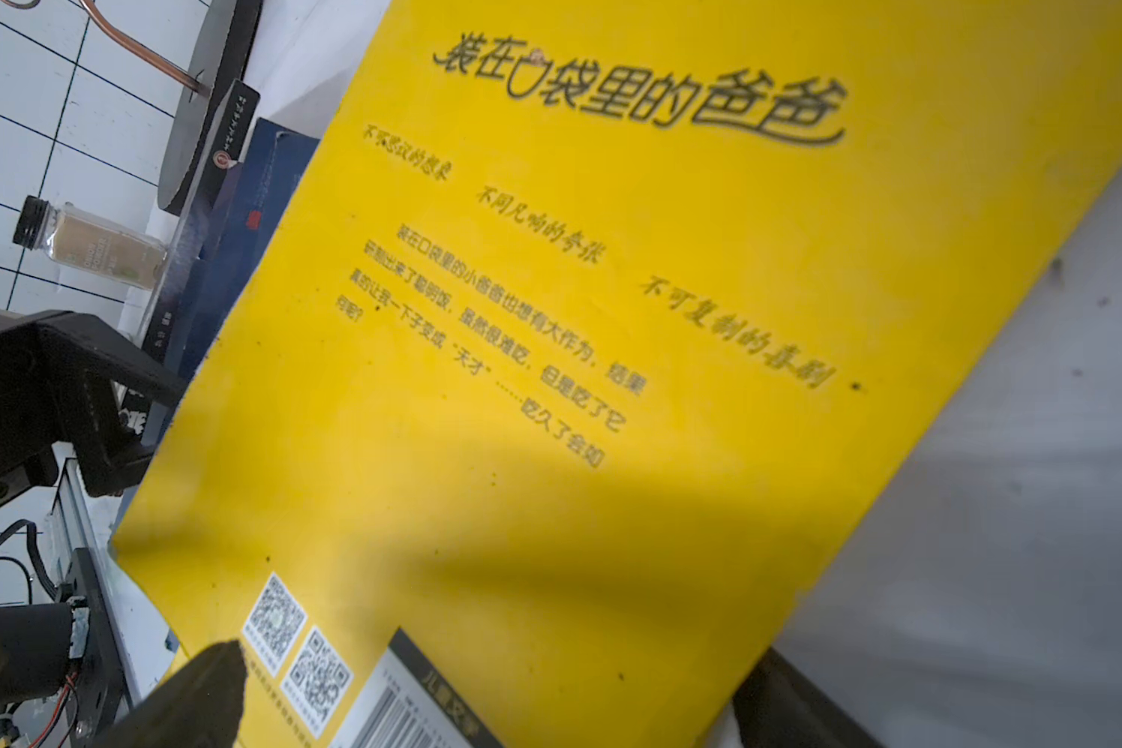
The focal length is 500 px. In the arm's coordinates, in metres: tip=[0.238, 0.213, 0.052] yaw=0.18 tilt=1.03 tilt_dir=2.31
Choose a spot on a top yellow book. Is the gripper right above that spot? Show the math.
Top yellow book: at (699, 184)
Going straight down, the gripper lands at: (490, 670)
Offset right in the image ≈ 0.050 m
Offset up in the image ≈ 0.075 m
Image right, in the arm's axes = (cos(yaw), sin(yaw)) = (cos(0.18), sin(0.18)) = (0.984, 0.179)
Image up, in the arm's axes = (-sin(yaw), cos(yaw)) = (-0.179, 0.984)
Move = offset right * image right + offset up * image up = 0.050 * (0.984, 0.179) + 0.075 * (-0.179, 0.984) = (0.036, 0.083) m
Target = tip + move = (0.238, 0.213) + (0.036, 0.083) = (0.274, 0.296) m
Length of the move = sqrt(0.036^2 + 0.083^2) = 0.090 m
Lined up (within 0.02 m)? 0.090 >= 0.02, so no
